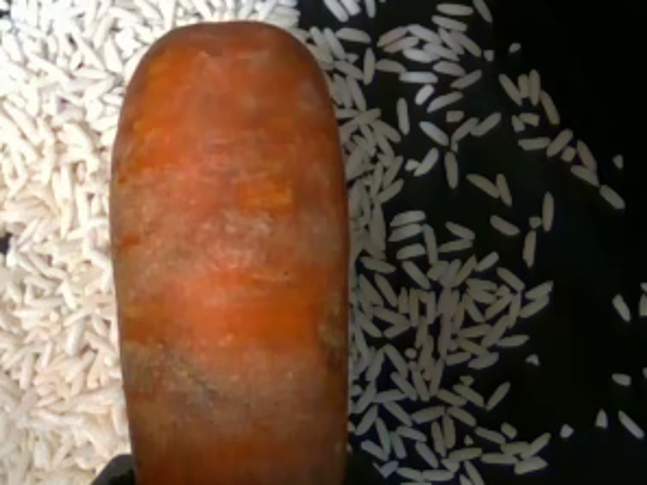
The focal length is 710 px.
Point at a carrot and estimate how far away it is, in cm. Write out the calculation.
Location: (229, 201)
Edge pixels: (120, 327), (345, 327)
Span in the image = 345 - 120 = 225 px
True span ~ 2.5 cm
Distance from the camera = focal length * true span / span in the image = 710 * 2.5 / 225 = 7.9 cm
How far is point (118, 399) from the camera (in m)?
0.13
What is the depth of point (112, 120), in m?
0.13
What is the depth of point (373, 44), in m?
0.13
